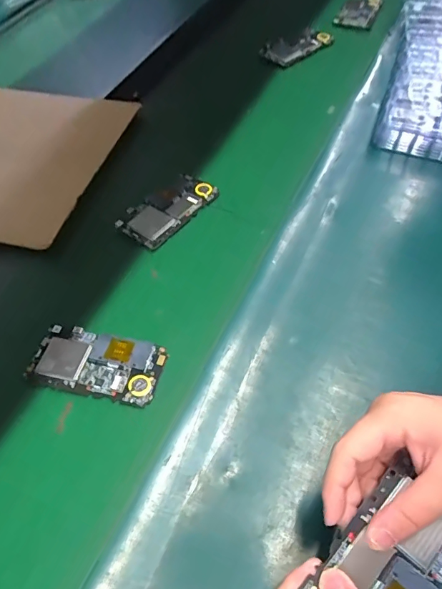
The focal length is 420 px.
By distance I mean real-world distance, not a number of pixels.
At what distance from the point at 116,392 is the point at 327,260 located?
268 millimetres

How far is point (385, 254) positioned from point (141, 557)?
1.309 feet

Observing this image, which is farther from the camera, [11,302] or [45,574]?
[11,302]

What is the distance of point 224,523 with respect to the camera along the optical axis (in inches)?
12.04

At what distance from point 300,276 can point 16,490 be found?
1.121 feet

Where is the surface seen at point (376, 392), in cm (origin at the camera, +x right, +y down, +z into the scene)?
(14.4, 9.2, 37.6)

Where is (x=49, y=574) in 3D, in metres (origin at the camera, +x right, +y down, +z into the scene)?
(-0.131, 0.213, 0.292)

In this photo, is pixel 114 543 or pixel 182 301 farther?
pixel 182 301

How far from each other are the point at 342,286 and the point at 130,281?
23.4cm

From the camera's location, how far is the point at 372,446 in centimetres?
24.4

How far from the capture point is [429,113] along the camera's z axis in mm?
586

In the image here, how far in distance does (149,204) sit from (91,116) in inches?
6.80

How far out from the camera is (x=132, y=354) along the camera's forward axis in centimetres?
40.8

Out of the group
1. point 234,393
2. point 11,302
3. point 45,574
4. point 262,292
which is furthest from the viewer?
point 11,302

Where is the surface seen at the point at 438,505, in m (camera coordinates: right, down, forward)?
(0.127, 0.122, 0.222)

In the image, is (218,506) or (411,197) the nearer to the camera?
(218,506)

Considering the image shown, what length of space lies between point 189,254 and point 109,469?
254mm

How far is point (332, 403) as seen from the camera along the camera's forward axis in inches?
14.50

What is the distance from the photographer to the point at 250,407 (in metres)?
0.368

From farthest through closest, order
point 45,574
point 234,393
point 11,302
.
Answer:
point 11,302, point 234,393, point 45,574

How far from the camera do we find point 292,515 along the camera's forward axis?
1.005ft

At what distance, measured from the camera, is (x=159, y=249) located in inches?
19.94

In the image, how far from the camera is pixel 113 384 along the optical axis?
1.284ft
